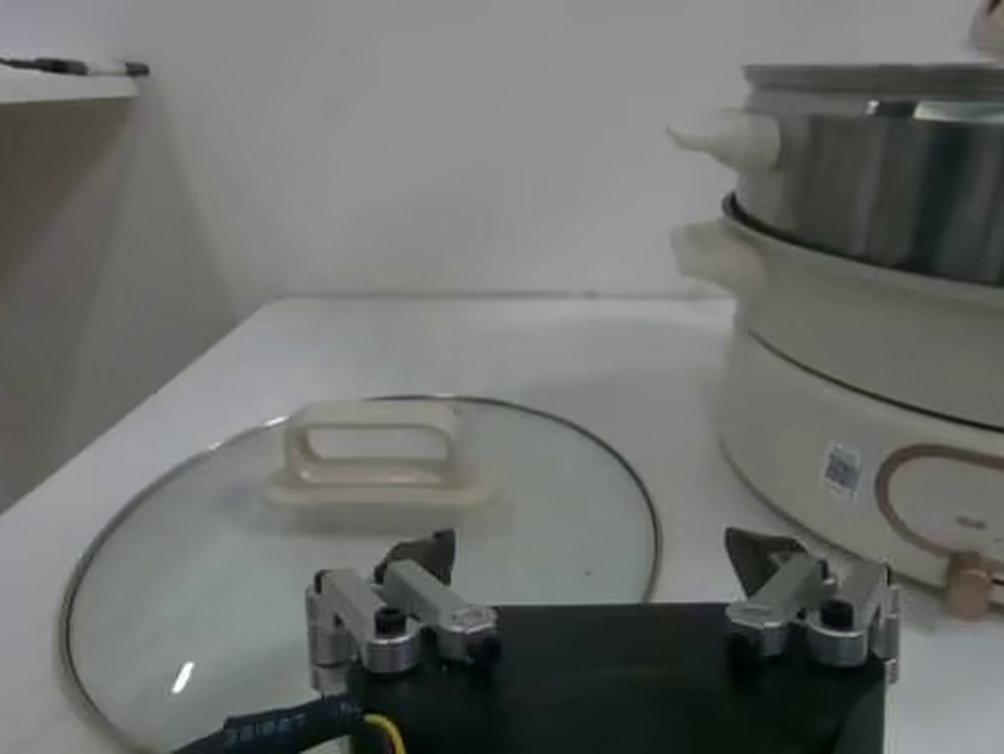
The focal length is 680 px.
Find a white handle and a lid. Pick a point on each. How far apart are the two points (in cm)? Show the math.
White handle: at (718, 257), depth: about 33.8 cm
Lid: at (271, 511), depth: about 36.6 cm
Gap in the image plane: about 27.1 cm
Depth gap = 36.6 - 33.8 = 2.8 cm
Distance = sqrt(gap in the image plane^2 + depth gap^2) = sqrt(27.1^2 + 2.8^2) = 27.2 cm
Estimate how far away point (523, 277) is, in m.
0.678
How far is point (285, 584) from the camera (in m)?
0.317
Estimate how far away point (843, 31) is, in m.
0.572
